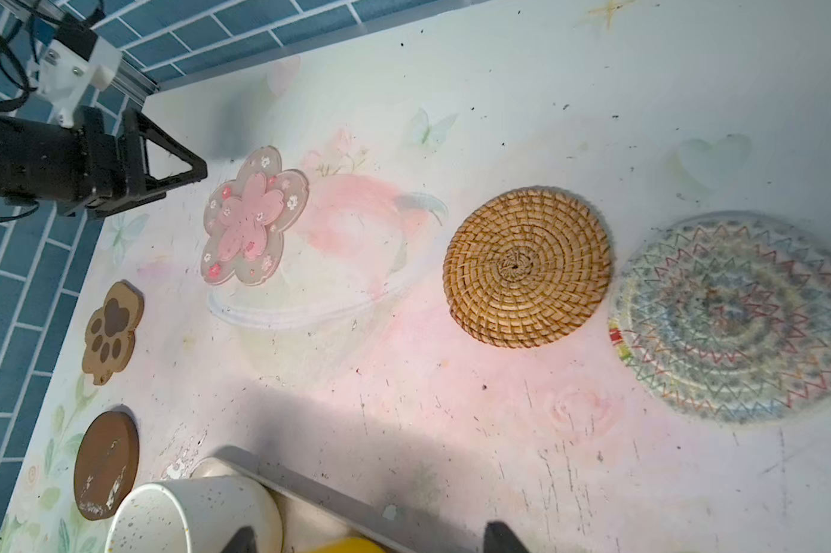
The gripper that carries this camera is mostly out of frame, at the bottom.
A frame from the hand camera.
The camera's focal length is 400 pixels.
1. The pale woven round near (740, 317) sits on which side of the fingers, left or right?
Right.
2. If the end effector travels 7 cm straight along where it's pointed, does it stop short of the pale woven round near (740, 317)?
Yes.
